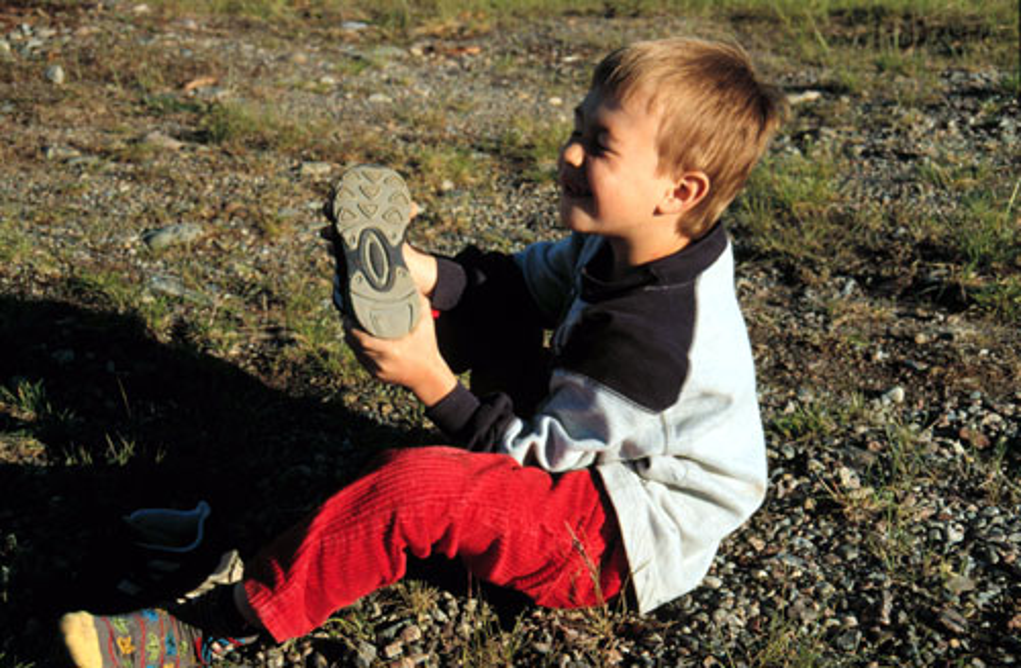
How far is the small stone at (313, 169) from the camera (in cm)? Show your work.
Endpoints: (298, 169), (332, 169)
Actual span ≈ 18.7 cm
Apparent span = 332 − 298 = 34 px
Focal length ≈ 1020 px
Distance = focal length × actual span / apparent span = 1020 × 18.7 / 34 = 561.0 cm
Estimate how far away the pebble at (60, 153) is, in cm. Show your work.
Endpoints: (44, 153), (79, 152)
Actual span ≈ 19.8 cm
Apparent span = √((79 − 44)² + (153 − 152)²) = 35 px
Distance = focal length × actual span / apparent span = 1020 × 19.8 / 35 = 577.0 cm
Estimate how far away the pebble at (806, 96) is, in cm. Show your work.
Endpoints: (785, 100), (822, 95)
Actual span ≈ 25.8 cm
Apparent span = √((822 − 785)² + (100 − 95)²) = 37 px
Distance = focal length × actual span / apparent span = 1020 × 25.8 / 37 = 711.2 cm
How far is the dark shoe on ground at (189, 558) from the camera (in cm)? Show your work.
Endpoints: (121, 581), (239, 581)
Actual span ≈ 32.6 cm
Apparent span = 239 − 121 = 118 px
Distance = focal length × actual span / apparent span = 1020 × 32.6 / 118 = 281.8 cm
